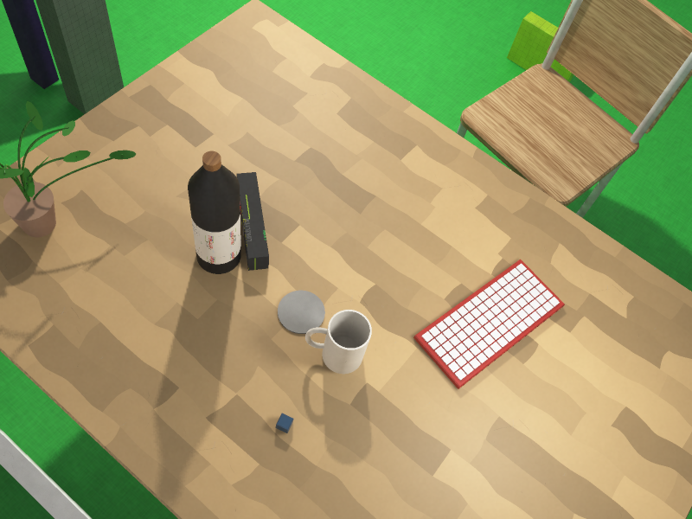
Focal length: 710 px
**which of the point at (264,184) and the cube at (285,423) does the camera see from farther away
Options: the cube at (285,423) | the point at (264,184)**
the point at (264,184)

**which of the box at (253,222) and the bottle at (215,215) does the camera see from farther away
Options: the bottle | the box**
the box

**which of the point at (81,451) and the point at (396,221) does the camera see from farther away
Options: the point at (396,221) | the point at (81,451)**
the point at (81,451)

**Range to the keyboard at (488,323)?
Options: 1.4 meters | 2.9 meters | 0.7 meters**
1.4 meters

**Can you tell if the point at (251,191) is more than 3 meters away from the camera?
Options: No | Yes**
No

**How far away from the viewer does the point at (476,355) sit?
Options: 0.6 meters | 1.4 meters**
1.4 meters

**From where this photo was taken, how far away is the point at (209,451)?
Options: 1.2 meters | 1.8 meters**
1.2 meters

